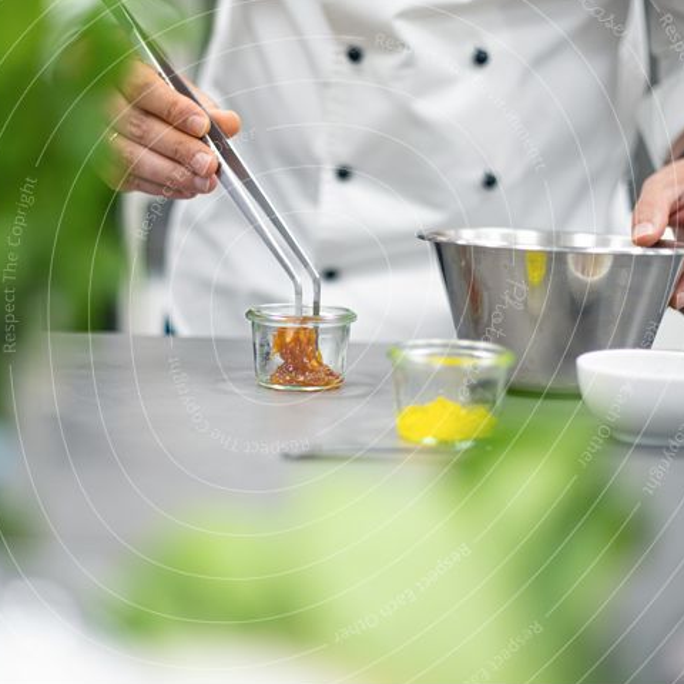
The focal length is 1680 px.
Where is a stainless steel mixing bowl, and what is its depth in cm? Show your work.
Location: (556, 294)
Edges: (445, 285), (667, 299)
Size in pixels = sqrt((667 - 445)^2 + (299 - 285)^2) = 222 px
Actual size ≈ 14.6 cm
Depth = focal length * actual size / size in pixels = 1680 * 14.6 / 222 = 110.5 cm
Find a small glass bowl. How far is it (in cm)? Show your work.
Location: (448, 389)
Edges: (396, 411), (513, 364)
Size in pixels = sqrt((513 - 396)^2 + (411 - 364)^2) = 126 px
Actual size ≈ 7.8 cm
Depth = focal length * actual size / size in pixels = 1680 * 7.8 / 126 = 104.0 cm
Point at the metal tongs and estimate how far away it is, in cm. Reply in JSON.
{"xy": [224, 153], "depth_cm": 116.5}
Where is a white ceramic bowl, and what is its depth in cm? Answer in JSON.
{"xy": [663, 394], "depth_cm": 101.0}
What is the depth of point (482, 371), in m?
1.04
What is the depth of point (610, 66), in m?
1.44
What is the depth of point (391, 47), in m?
1.39
